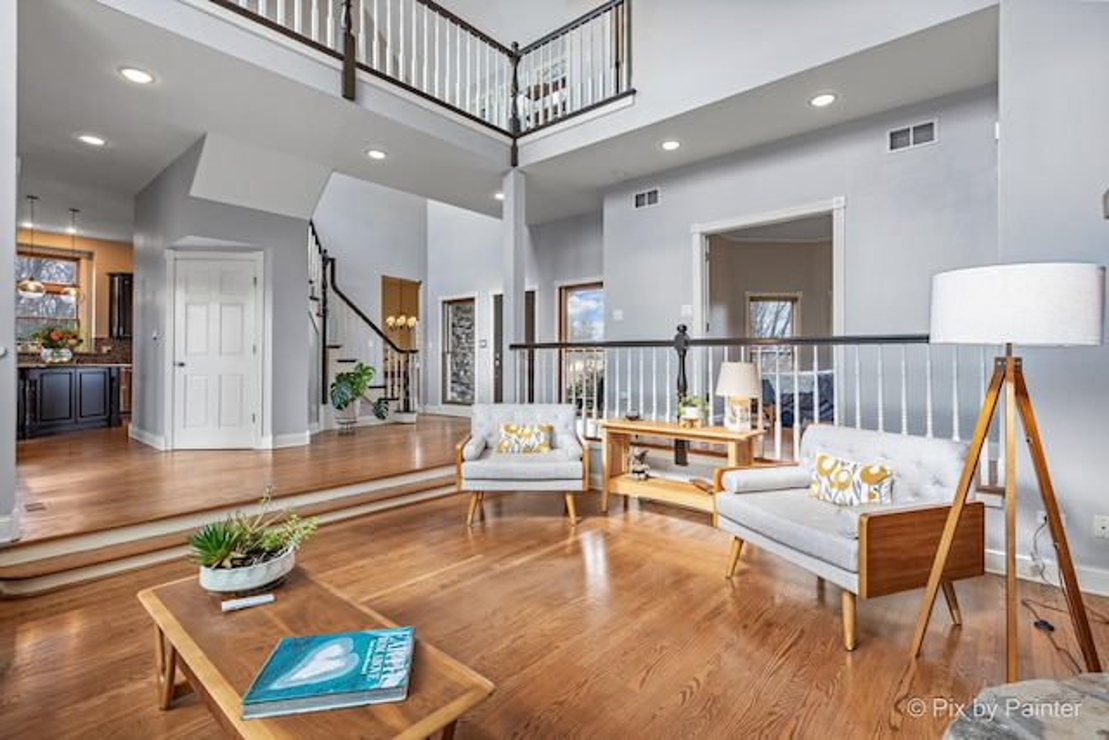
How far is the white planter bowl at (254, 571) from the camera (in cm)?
169.3
